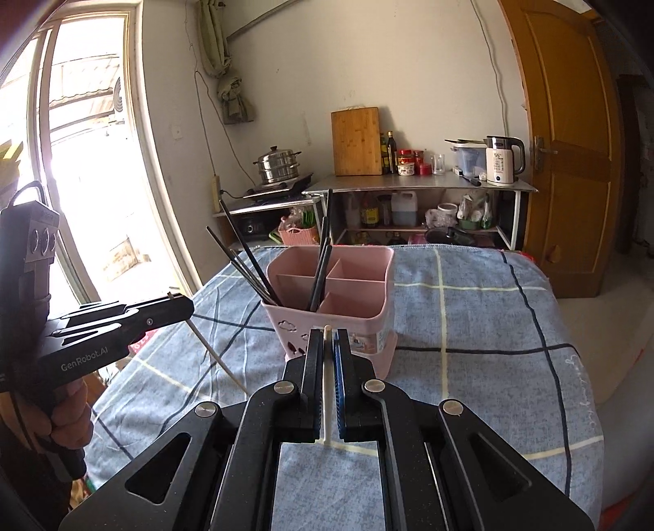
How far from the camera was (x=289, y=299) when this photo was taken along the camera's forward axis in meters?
0.323

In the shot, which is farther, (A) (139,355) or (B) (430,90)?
(B) (430,90)

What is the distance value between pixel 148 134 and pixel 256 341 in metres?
1.356

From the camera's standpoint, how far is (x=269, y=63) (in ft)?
4.115

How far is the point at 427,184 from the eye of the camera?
108.0 cm

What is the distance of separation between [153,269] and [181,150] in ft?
7.325

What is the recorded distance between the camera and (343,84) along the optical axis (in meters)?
1.249

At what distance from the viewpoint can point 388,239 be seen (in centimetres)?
163.3

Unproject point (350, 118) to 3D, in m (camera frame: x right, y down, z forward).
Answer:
(0.153, -0.964, 1.334)

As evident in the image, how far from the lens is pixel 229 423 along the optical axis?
61 mm

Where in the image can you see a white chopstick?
[328, 392]

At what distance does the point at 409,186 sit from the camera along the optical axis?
3.483 feet

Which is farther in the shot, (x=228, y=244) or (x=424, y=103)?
(x=228, y=244)

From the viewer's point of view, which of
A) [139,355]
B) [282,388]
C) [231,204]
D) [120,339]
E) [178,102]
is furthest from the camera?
[231,204]

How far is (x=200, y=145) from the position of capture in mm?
1273

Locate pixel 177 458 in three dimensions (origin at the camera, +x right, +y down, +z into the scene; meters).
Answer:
(-0.039, 0.049, 0.045)

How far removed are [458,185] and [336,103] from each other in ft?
3.040

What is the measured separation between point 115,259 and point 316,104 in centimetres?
357.4
